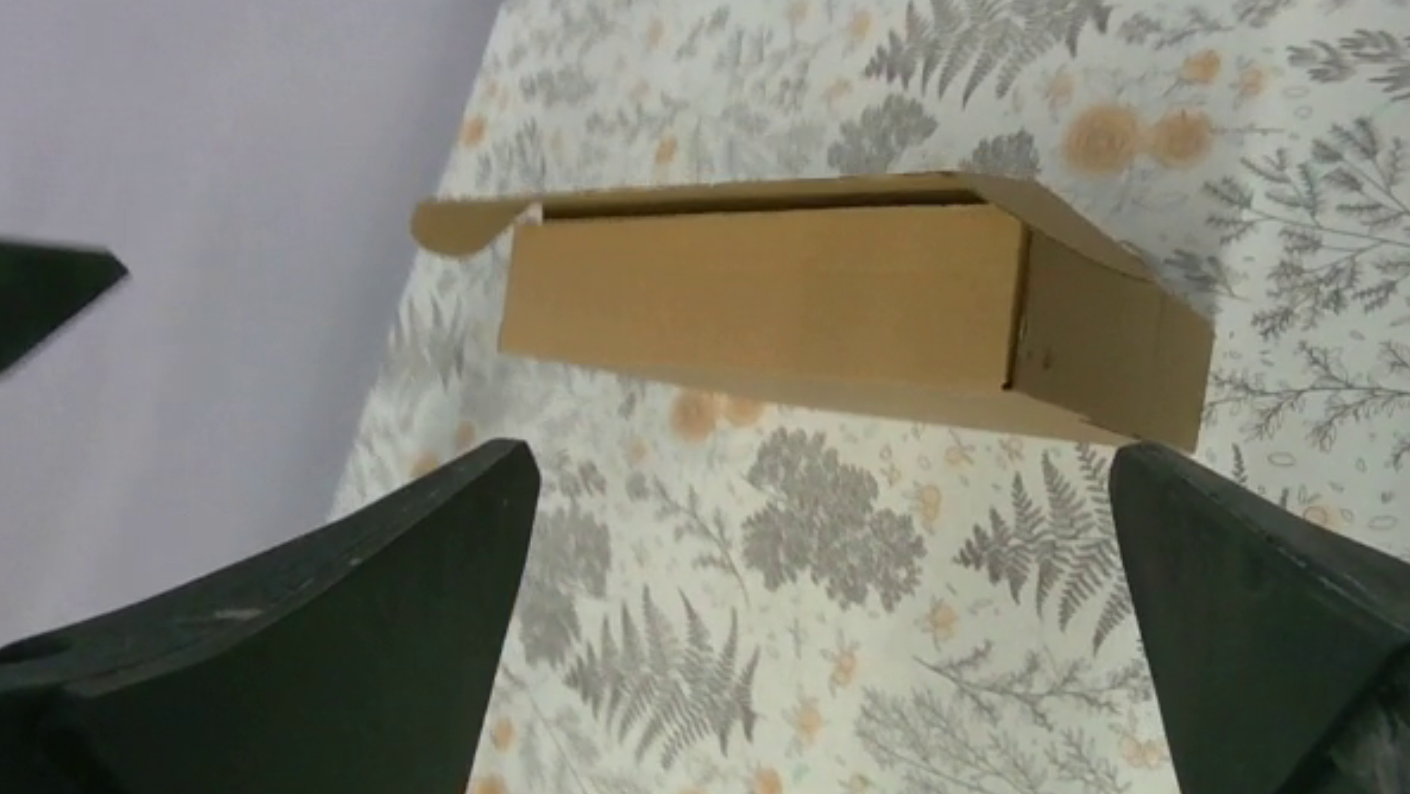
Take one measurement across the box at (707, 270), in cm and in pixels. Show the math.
True size ≈ 35.8 cm
Endpoints: (414, 236), (1210, 329)
Size in the image = √((1210 - 414)² + (329 - 236)²) = 801 px
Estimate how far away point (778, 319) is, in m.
0.370
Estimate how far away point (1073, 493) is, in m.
0.484
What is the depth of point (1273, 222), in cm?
46.3
